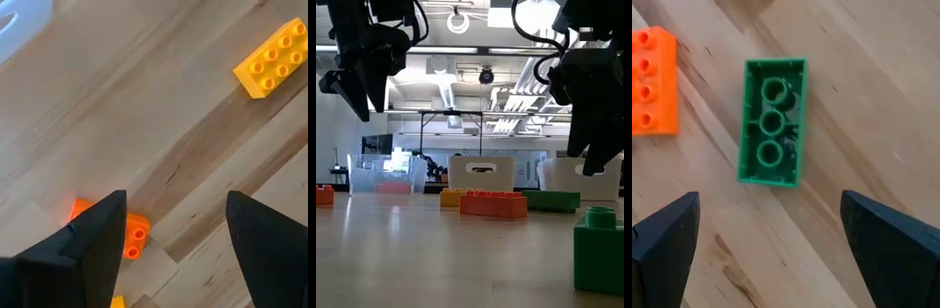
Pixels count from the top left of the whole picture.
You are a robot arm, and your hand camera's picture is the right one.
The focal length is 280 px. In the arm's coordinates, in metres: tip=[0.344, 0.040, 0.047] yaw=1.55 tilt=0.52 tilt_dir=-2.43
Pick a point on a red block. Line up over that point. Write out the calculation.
Red block: at (646, 81)
Where the gripper would land: (799, 187)
Error right in the picture ~ -0.087 m
Error up in the picture ~ 0.063 m
Picture right, in the arm's axes = (cos(yaw), sin(yaw)) = (cos(1.55), sin(1.55)) = (0.021, 1.000)
Picture up, in the arm's axes = (-sin(yaw), cos(yaw)) = (-1.000, 0.021)
Move = error right * picture right + error up * picture up = -0.087 * (0.021, 1.000) + 0.063 * (-1.000, 0.021) = (-0.065, -0.086) m
New position = tip + move = (0.344, 0.040) + (-0.065, -0.086) = (0.279, -0.046) m
Distance to move = sqrt((-0.065)**2 + (-0.086)**2) = 0.108 m
Lined up already (within 0.02 m)? 0.108 >= 0.02, so no
